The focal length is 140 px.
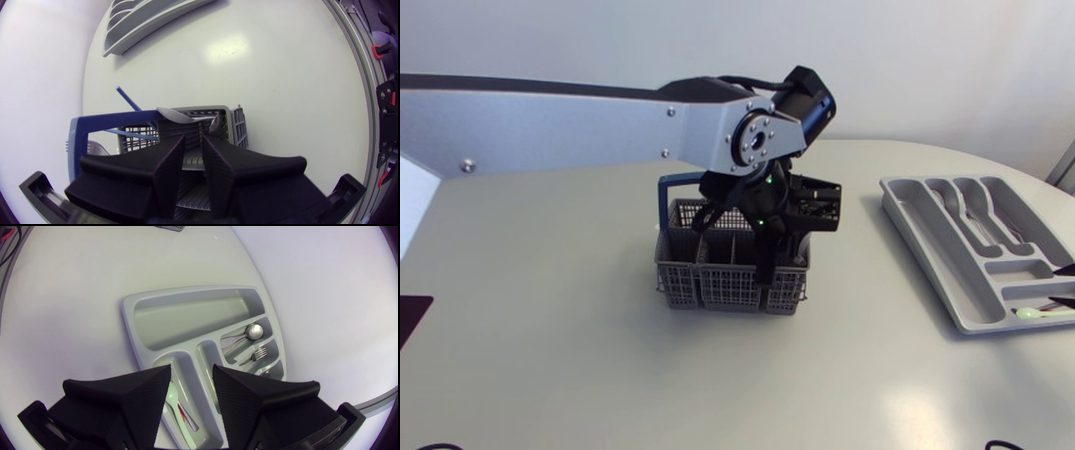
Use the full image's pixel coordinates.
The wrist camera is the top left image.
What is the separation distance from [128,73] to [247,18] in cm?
32.2

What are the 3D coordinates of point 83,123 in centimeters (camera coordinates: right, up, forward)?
(-6.5, -1.3, 6.5)

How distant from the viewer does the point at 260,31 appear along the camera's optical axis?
218 millimetres

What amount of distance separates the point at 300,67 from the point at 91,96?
62.9cm

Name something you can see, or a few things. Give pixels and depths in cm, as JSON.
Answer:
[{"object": "steel spoon", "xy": [176, 114], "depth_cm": 12.7}]

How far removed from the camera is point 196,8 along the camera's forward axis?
0.922 ft

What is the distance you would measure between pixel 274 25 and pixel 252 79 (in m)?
0.120

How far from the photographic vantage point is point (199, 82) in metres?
0.258

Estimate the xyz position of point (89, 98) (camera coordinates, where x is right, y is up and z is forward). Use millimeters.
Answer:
(-409, 14, 446)

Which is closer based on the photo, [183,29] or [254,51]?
[254,51]

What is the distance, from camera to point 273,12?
0.207 meters

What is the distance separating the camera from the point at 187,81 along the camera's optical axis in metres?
0.269

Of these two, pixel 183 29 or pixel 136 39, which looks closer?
pixel 183 29

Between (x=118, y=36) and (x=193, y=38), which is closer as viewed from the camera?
(x=193, y=38)

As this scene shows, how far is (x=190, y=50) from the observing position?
0.274 metres

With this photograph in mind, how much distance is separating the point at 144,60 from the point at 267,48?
0.276 metres

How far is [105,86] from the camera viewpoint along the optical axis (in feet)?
1.296

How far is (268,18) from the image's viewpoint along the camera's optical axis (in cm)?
21.1
